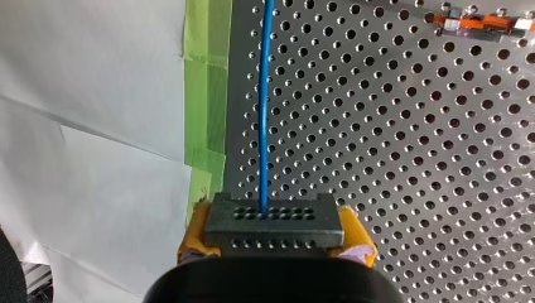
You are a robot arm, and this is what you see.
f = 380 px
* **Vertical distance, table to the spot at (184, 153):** 0 mm.
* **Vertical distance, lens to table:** 353 mm.
